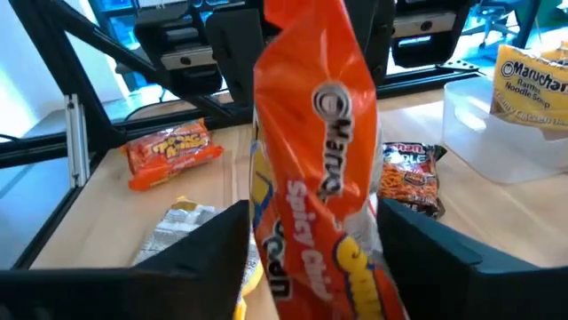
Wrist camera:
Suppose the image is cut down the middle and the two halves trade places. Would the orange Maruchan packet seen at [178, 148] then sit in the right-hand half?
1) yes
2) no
1)
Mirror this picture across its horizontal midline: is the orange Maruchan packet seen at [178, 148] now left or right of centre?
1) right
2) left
2)
